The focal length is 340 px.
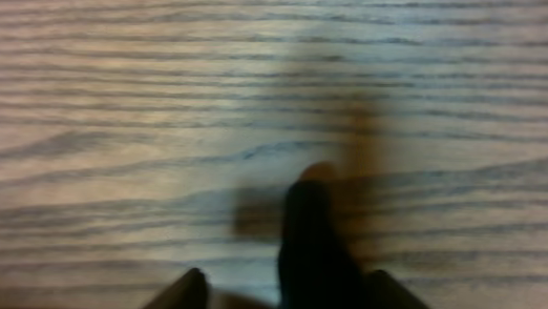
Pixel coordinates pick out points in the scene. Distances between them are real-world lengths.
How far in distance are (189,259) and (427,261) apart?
0.080 metres

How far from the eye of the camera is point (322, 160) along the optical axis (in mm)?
108

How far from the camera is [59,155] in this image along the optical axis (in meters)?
0.124

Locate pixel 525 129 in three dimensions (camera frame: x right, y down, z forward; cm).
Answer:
(7.4, -0.7, 9.7)

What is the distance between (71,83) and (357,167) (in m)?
0.101

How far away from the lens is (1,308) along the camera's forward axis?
0.136 meters

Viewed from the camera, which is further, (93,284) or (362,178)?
(93,284)

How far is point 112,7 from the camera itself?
114 millimetres

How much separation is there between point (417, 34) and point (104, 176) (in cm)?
11.3

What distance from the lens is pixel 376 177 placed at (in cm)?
10.5

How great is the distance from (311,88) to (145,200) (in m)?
0.069

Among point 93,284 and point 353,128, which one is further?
point 93,284

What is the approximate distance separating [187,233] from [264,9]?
78 millimetres

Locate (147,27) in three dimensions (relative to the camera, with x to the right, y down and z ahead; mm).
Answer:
(-41, -41, 113)

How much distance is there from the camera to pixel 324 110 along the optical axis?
106 mm

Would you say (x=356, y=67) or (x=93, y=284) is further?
(x=93, y=284)

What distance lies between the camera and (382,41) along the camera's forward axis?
0.101 metres

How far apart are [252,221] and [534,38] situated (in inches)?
3.94

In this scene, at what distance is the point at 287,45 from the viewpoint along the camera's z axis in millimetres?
106

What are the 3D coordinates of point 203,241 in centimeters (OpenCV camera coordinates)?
(-2.4, 3.0, 11.8)

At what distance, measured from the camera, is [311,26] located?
0.104 metres
